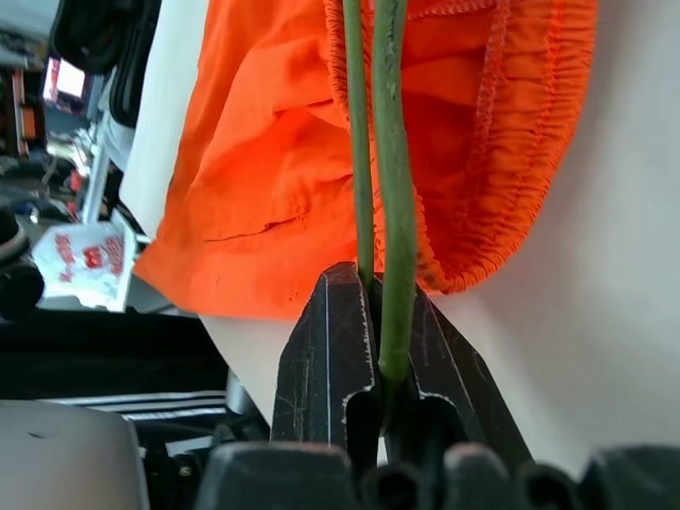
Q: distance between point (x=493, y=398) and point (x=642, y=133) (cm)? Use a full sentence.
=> The distance separating point (x=493, y=398) and point (x=642, y=133) is roughly 8.6 centimetres.
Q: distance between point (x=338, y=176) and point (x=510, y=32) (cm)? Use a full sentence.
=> The distance separating point (x=338, y=176) and point (x=510, y=32) is roughly 9.2 centimetres.
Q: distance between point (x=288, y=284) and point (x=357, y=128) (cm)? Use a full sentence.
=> The distance separating point (x=288, y=284) and point (x=357, y=128) is roughly 12.8 centimetres.
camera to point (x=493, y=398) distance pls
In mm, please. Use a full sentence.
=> Point (x=493, y=398) is at a depth of 60 millimetres.
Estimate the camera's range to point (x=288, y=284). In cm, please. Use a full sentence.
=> The camera is separated from point (x=288, y=284) by 19.6 centimetres.
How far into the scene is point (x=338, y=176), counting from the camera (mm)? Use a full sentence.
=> Point (x=338, y=176) is at a depth of 183 millimetres.
